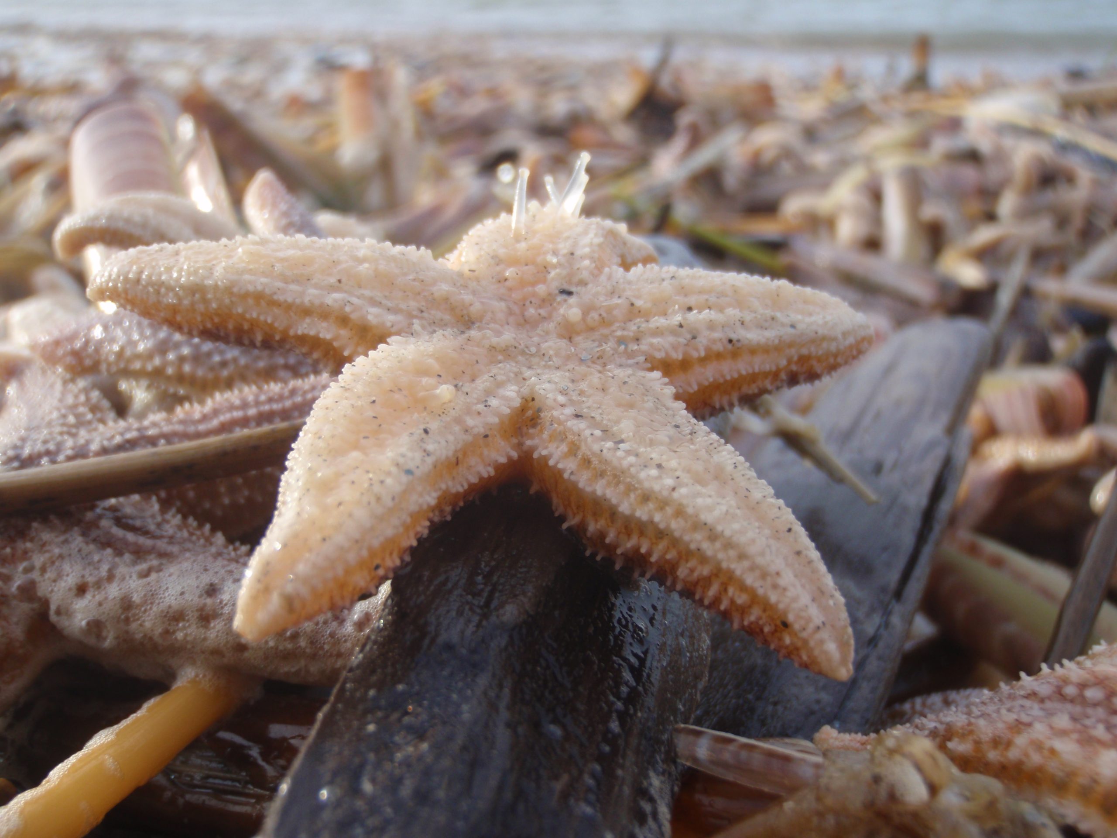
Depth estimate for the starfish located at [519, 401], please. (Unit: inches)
3.5 in

